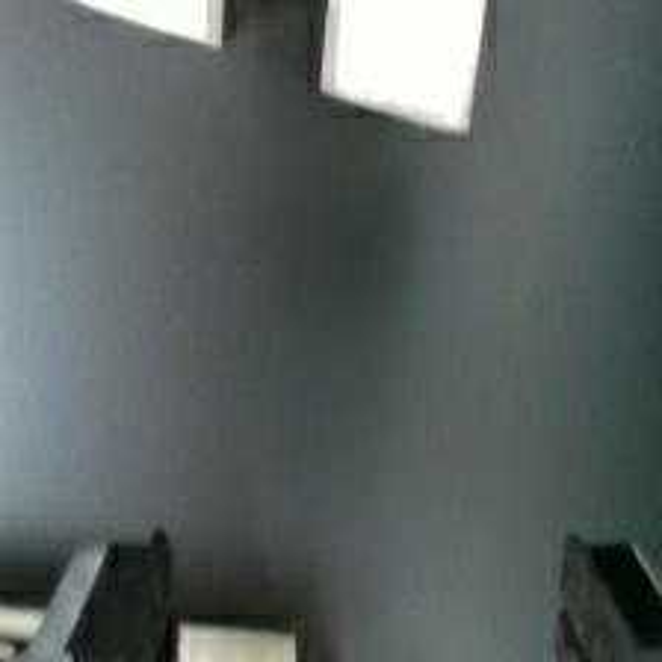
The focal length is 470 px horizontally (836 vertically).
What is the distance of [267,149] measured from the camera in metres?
0.128

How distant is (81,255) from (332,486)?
0.080 metres

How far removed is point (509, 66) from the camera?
0.435 feet

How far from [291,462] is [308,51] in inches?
2.67

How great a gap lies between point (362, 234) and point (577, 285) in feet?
0.229

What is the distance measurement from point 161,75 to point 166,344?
41 mm

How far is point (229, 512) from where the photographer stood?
5.61 inches

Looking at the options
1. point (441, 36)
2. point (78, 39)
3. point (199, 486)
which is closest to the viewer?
point (441, 36)

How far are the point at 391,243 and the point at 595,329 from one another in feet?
0.229

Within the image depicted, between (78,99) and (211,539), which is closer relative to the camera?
(78,99)

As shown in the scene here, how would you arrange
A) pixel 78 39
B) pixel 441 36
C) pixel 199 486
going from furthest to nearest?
pixel 199 486 > pixel 78 39 > pixel 441 36

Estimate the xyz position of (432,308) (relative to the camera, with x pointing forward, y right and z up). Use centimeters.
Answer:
(14.2, 3.0, 0.3)

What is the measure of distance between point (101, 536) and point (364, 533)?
0.261ft

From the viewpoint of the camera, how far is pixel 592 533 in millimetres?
163

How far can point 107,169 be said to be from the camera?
0.124 meters

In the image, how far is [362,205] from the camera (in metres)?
0.134

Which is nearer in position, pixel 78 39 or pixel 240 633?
pixel 78 39

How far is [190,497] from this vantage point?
140 mm

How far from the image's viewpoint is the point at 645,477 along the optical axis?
0.532ft

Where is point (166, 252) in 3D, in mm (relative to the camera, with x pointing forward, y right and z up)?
(129, -47, 11)

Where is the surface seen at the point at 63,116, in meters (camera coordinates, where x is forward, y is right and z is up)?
(0.120, -0.070, 0.030)

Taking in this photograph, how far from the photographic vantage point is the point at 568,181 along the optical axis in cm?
14.1

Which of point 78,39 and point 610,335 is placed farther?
point 610,335
